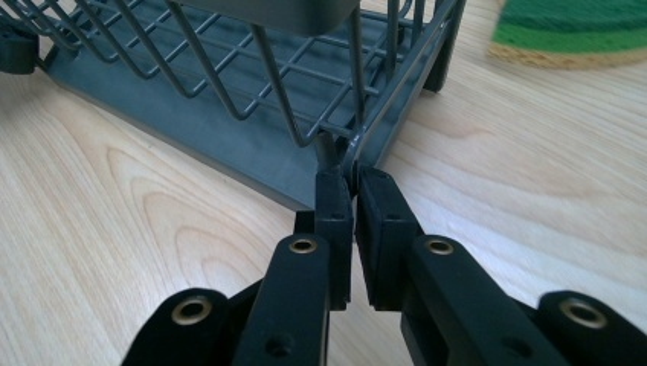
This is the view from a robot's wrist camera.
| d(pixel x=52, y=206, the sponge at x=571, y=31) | 266 mm |
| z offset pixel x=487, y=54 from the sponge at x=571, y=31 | 29 mm |
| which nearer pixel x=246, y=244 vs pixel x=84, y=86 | pixel x=246, y=244 |
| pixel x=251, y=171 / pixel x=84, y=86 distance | 129 mm |
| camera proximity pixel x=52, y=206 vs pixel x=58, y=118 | pixel x=52, y=206 |
